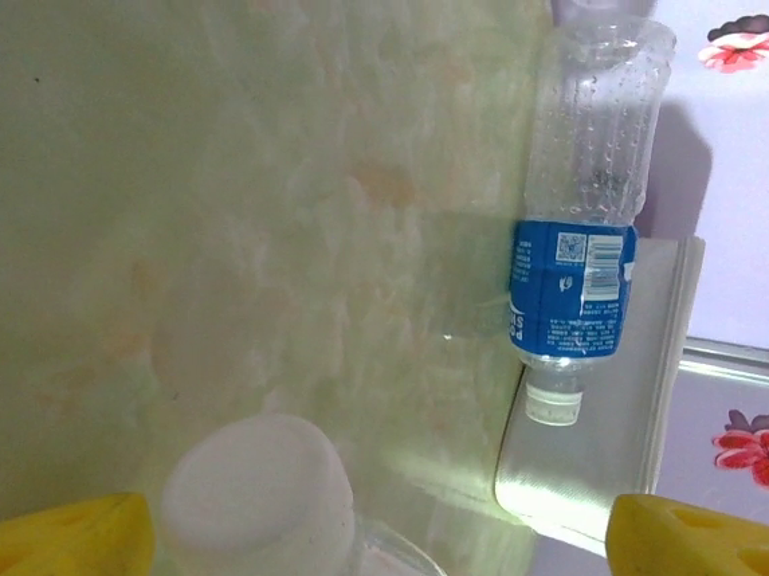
Annotating this image, I draw a line starting at the gripper and ending at the blue-labelled bottle at 605,63. Does it head left or right?
Answer:
Right.
Tearing strips off a print of this image starting at its top, which of the white cap at 549,408 or the blue-labelled bottle at 605,63 is torn away first?
Answer:
The blue-labelled bottle.
If this photo were rotated 90 degrees clockwise, would the white cap at 549,408 end up nearer the bottom or top?
Answer:
Bottom.
If the blue-labelled bottle at 605,63 were shoved to the right across the picture, would it head toward the middle or the edge?
Answer:
The edge.
